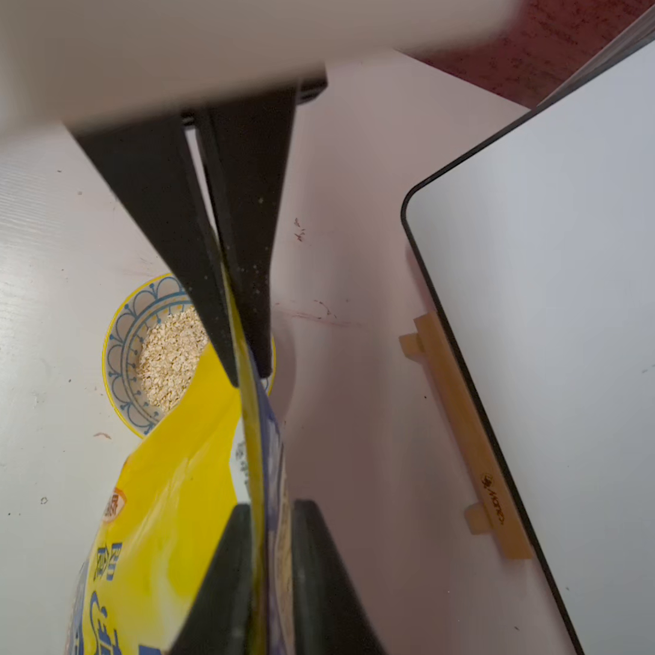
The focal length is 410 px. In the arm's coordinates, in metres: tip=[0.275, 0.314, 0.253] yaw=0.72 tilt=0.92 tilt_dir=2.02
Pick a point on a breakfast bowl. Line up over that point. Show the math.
Breakfast bowl: at (119, 354)
Going straight down, the gripper lands at: (166, 496)
Error right in the picture ≈ -0.046 m
Error up in the picture ≈ 0.086 m
Picture right, in the arm's axes = (cos(yaw), sin(yaw)) = (cos(0.72), sin(0.72)) = (0.752, 0.659)
Picture up, in the arm's axes = (-sin(yaw), cos(yaw)) = (-0.659, 0.752)
Move = error right · picture right + error up · picture up = -0.046 · (0.752, 0.659) + 0.086 · (-0.659, 0.752) = (-0.091, 0.034) m
New position = tip + move = (0.275, 0.314) + (-0.091, 0.034) = (0.184, 0.348) m
Distance to move = √((-0.091)² + 0.034²) = 0.097 m
Already lined up (within 0.02 m)? 0.097 ≥ 0.02, so no
